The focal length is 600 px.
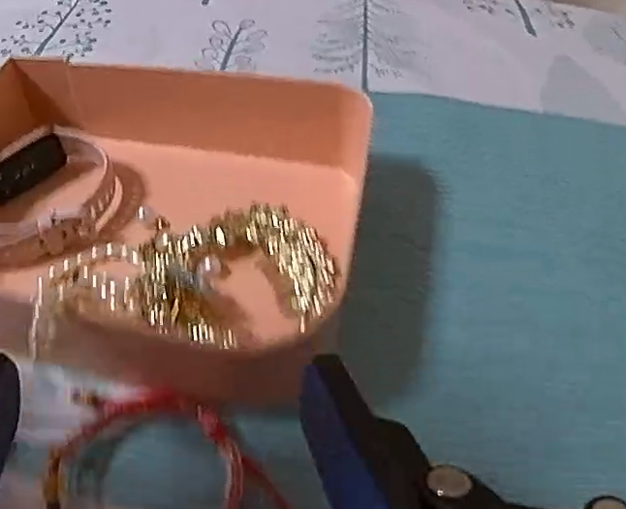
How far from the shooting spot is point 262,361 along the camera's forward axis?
16.8 cm

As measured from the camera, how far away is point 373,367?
207 mm

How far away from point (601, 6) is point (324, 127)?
0.355 meters

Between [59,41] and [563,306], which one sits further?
[59,41]

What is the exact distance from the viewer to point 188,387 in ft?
0.605

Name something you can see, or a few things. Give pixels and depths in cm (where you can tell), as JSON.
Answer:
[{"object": "tablecloth", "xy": [594, 270], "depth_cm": 23.7}, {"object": "red cord bracelet", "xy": [148, 497]}, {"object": "white watch", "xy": [42, 182], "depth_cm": 25.8}, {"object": "pink tray", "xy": [235, 110], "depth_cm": 25.3}]

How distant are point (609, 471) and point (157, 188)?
0.221m

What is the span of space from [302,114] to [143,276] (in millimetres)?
97

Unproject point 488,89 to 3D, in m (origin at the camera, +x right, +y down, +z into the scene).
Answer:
(0.103, -0.089, 0.316)

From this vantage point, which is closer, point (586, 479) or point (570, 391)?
point (586, 479)

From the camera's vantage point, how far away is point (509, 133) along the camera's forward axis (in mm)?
291

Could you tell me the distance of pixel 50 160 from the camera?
0.830 ft

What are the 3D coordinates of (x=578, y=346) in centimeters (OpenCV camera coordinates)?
(10.5, 3.6, 21.4)

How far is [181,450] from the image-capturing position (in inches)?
7.23

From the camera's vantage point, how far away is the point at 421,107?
0.304 m

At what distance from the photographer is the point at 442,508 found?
0.254ft

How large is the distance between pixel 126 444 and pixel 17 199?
13.6cm

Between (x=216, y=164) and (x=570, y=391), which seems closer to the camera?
(x=570, y=391)
